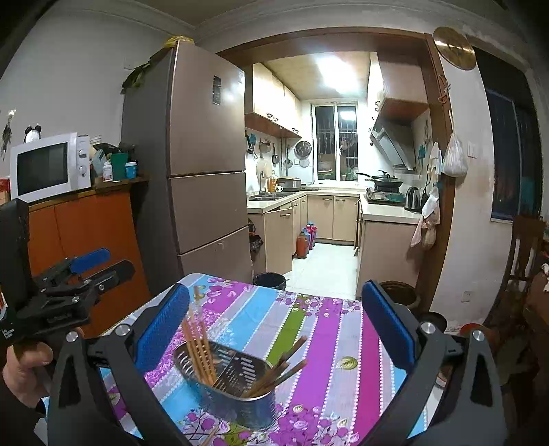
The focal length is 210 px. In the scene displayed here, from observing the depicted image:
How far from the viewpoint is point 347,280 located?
205.7cm

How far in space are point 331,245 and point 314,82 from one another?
2.361 metres

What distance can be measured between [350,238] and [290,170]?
1.482 meters

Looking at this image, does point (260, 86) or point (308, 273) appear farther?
point (308, 273)

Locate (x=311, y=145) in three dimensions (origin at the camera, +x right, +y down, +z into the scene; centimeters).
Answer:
(58.9, -132.0, 322.2)

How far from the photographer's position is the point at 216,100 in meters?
0.928

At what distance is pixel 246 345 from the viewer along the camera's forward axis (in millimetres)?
423

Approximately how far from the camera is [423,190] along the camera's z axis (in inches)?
55.37

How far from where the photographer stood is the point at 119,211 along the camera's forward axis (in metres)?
0.783

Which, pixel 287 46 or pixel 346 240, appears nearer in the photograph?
pixel 287 46

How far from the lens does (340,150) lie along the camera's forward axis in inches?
126.35

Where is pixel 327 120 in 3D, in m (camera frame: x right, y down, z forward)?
(0.860, -1.767, 3.121)

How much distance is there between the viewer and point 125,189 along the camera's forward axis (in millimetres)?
798

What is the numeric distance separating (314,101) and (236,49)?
2.238 meters

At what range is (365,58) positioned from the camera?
1487 millimetres

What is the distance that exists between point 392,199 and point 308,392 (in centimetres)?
192.2

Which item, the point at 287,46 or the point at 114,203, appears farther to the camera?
the point at 287,46
